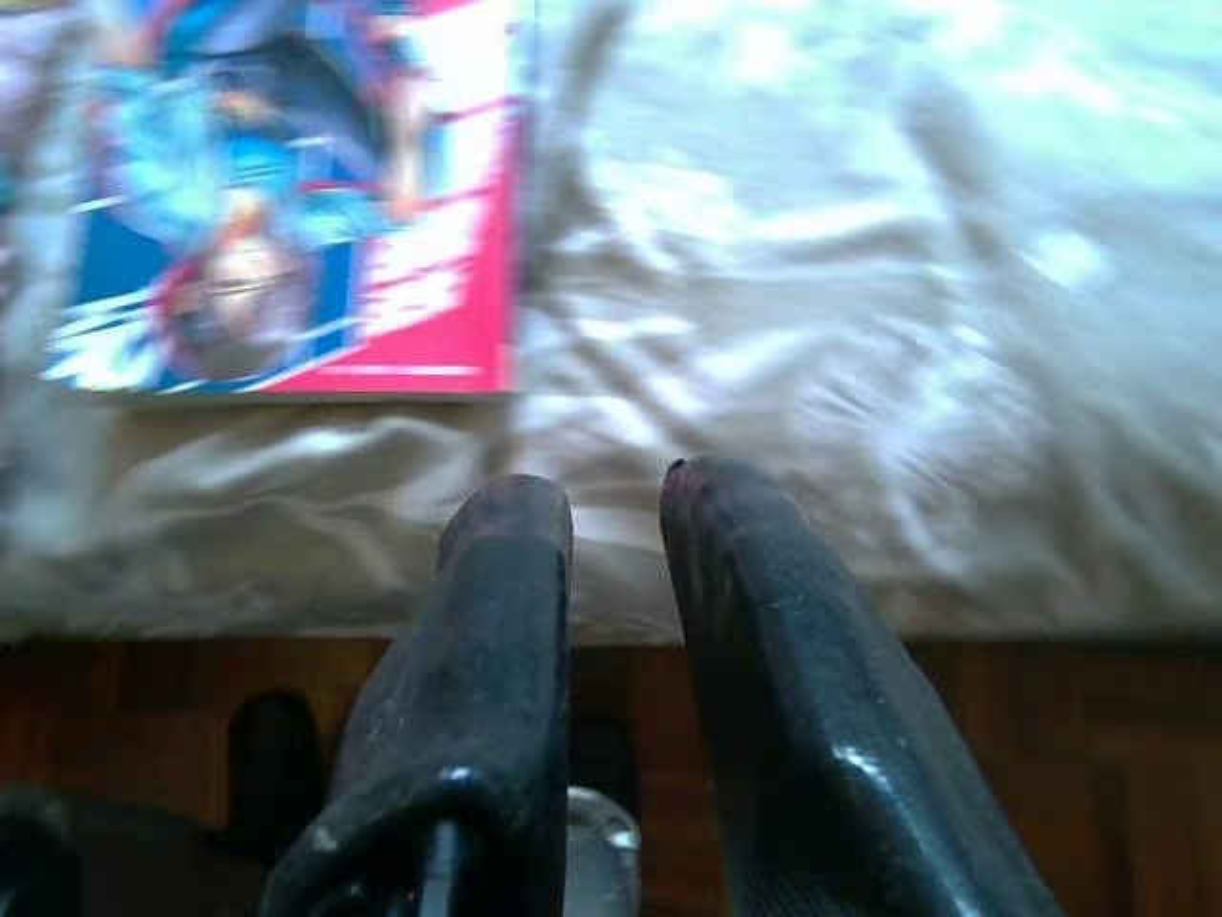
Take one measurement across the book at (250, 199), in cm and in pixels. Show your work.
True span ≈ 15.7 cm
Opposite edges: (83, 199), (514, 199)
Apparent span = 514 − 83 = 431 px
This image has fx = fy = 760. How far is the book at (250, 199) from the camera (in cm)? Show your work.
Distance from the camera = focal length × true span / apparent span = 760 × 15.7 / 431 = 27.7 cm
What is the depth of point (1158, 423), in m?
0.273
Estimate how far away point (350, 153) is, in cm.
27.7
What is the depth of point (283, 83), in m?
0.281
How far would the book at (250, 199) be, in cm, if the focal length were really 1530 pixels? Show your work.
Distance from the camera = focal length × true span / apparent span = 1530 × 15.7 / 431 = 55.7 cm
